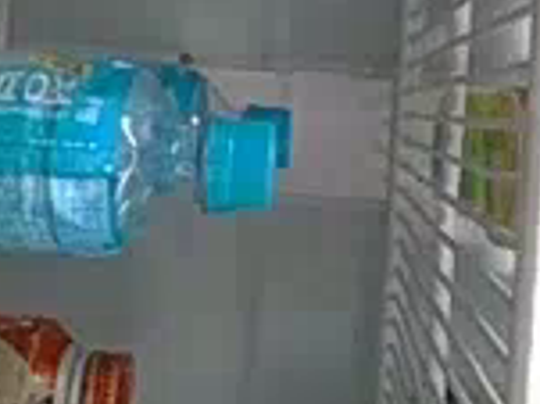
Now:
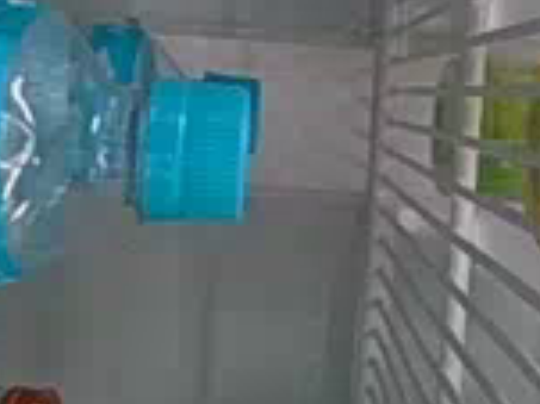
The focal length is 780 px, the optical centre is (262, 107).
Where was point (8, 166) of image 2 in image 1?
[121, 173]
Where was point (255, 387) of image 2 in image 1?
[291, 367]
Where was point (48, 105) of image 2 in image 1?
[142, 134]
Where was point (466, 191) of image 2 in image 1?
[450, 198]
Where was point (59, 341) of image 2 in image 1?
[125, 325]
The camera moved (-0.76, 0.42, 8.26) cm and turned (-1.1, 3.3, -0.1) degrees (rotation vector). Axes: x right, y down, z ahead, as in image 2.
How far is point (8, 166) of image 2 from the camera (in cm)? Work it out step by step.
In image 1: (121, 173)
Lens distortion: small
With the camera's turn undone = (121, 173) rotated by (1.1, -3.3, 0.1) degrees = (74, 158)
Parallax in x = 74 − 8 = 66 px
Pixels from centre = 74 − 262 = -188 px
Depth = (focal length × move right − pixels from centre × move ahead) ÷ parallax = (780 × (-0.76) − (-188) × 8.26) ÷ 66 = (-592.8 − (-1552.88)) ÷ 66 = 960.08 ÷ 66 = 14.5 cm
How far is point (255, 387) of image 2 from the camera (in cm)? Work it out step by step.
In image 1: (291, 367)
Lens distortion: small
With the camera's turn undone = (291, 367) rotated by (1.1, -3.3, 0.1) degrees = (246, 350)
Parallax in y = 350 − 387 = -37 px
Pixels from centre = 350 − 107 = 243 px
Depth = (focal length × move down − pixels from centre × move ahead) ÷ parallax = (780 × 0.42 − 243 × 8.26) ÷ (-37) = (327.6 − 2007.18) ÷ (-37) = -1679.58 ÷ (-37) = 45.4 cm
